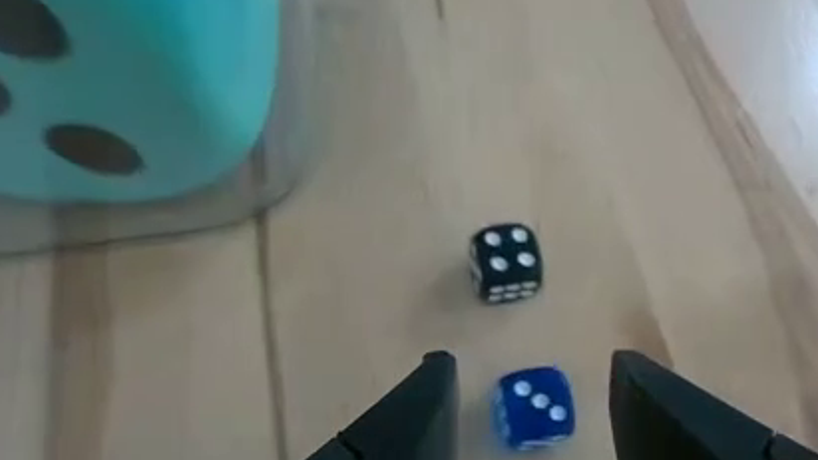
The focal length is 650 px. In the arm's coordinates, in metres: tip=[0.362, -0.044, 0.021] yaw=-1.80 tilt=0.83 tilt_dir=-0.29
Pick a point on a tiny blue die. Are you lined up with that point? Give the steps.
Tiny blue die: pixel (532, 413)
Spot straight below the gripper: (531, 423)
Gap right in the picture ~ 0.001 m
Gap up in the picture ~ 0.002 m
Picture right, in the arm's axes = (cos(yaw), sin(yaw)) = (cos(-1.80), sin(-1.80)) = (-0.227, -0.974)
Picture up, in the arm's axes = (-sin(yaw), cos(yaw)) = (0.974, -0.227)
Move = gap right * picture right + gap up * picture up = 0.001 * (-0.227, -0.974) + 0.002 * (0.974, -0.227) = (0.002, -0.001) m
New position = tip + move = (0.362, -0.044) + (0.002, -0.001) = (0.364, -0.045) m
Length of the move = sqrt(0.002**2 + (-0.001)**2) = 0.002 m
Lined up (within 0.02 m)? 0.002 < 0.02, so yes
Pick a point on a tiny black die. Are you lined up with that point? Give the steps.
Tiny black die: pixel (506, 261)
Spot straight below the gripper: (531, 423)
Gap right in the picture ~ -0.004 m
Gap up in the picture ~ 0.035 m
Picture right, in the arm's axes = (cos(yaw), sin(yaw)) = (cos(-1.80), sin(-1.80)) = (-0.227, -0.974)
Picture up, in the arm's axes = (-sin(yaw), cos(yaw)) = (0.974, -0.227)
Move = gap right * picture right + gap up * picture up = -0.004 * (-0.227, -0.974) + 0.035 * (0.974, -0.227) = (0.035, -0.004) m
New position = tip + move = (0.362, -0.044) + (0.035, -0.004) = (0.397, -0.048) m
Length of the move = sqrt(0.035**2 + (-0.004)**2) = 0.035 m
Lined up (within 0.02 m)? 0.035 >= 0.02, so no
